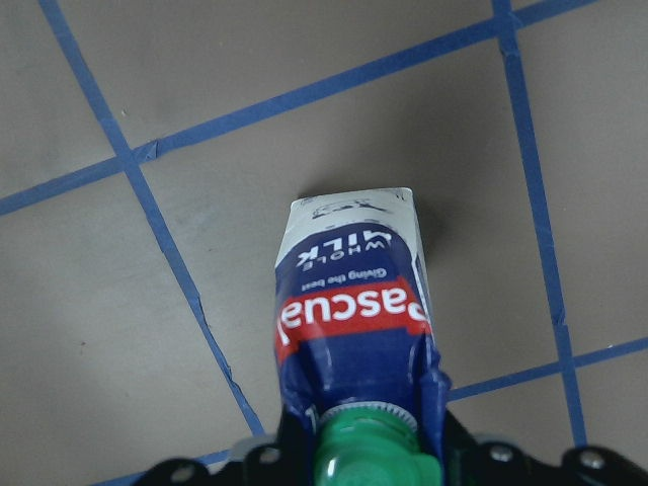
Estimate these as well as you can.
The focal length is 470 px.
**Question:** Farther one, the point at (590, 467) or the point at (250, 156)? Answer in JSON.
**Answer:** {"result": "point at (250, 156)"}

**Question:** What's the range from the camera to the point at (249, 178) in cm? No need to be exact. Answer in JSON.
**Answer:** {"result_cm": 29}

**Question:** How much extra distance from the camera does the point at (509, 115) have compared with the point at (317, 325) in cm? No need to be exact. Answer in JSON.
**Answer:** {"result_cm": 14}

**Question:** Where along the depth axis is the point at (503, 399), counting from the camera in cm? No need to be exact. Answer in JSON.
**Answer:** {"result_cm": 35}

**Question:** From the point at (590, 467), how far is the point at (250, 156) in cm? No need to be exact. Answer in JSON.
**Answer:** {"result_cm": 24}

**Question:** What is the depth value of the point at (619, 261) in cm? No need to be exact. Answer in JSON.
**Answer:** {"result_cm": 31}

